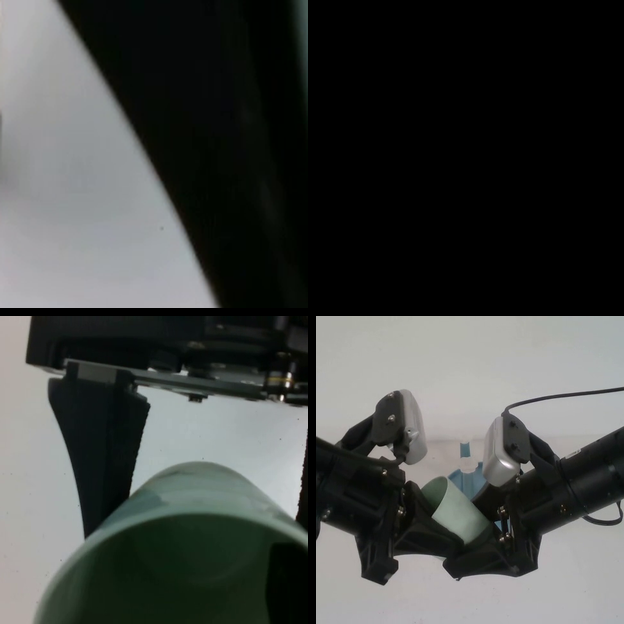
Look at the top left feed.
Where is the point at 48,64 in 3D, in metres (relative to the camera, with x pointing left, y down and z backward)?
(0.056, -0.048, -0.511)

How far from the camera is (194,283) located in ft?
1.332

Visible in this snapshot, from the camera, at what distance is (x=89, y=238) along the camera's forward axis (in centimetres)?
43.8

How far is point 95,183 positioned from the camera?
455mm

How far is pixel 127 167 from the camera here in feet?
1.490

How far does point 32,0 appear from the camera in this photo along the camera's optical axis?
1.784 feet

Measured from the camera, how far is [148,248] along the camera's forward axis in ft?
1.391

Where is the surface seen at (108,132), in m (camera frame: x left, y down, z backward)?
(0.022, -0.011, -0.470)

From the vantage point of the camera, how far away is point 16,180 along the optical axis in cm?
47.3

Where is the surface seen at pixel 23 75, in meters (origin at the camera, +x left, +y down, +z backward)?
(0.070, -0.042, -0.513)

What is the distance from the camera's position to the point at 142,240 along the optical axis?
1.403ft

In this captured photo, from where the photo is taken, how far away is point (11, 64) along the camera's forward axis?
20.49 inches
